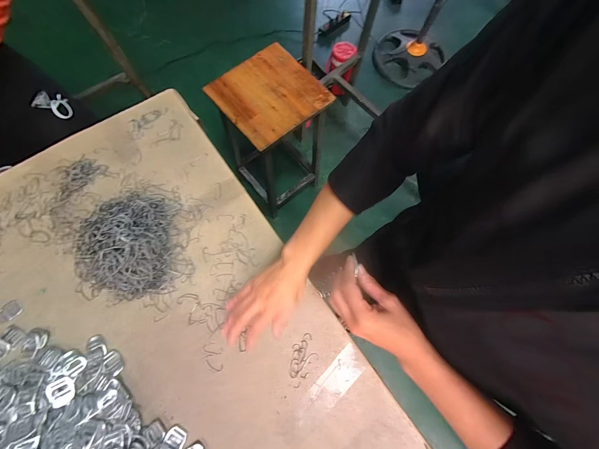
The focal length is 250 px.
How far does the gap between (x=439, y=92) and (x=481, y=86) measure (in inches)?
1.70

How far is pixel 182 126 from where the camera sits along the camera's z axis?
561 millimetres

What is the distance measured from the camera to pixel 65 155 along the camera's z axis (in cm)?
52.9

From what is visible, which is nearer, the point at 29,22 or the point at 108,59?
the point at 29,22

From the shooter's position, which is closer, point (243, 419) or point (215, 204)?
point (243, 419)

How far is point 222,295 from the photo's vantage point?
0.463 metres

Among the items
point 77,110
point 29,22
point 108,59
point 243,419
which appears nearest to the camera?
point 243,419

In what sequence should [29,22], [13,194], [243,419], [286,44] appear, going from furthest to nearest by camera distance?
[286,44] → [29,22] → [13,194] → [243,419]

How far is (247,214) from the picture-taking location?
50.7 cm

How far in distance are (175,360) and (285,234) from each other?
0.969 m

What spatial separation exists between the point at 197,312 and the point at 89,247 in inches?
7.86

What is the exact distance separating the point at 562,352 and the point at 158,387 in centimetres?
51.3

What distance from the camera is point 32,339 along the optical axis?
0.432 m

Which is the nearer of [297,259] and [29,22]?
[297,259]

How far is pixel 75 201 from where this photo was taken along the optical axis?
0.502m

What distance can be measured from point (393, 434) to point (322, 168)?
4.151 feet

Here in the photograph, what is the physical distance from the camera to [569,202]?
0.144 meters

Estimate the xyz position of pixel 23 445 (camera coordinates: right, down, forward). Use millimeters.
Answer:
(-404, 323, 370)

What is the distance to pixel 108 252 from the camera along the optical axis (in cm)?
40.3

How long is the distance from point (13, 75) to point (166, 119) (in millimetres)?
302

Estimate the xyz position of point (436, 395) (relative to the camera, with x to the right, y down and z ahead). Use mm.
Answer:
(151, 188, 278)

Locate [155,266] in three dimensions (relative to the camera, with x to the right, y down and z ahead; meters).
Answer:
(-0.253, 0.075, 0.445)

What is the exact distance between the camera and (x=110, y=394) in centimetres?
40.0
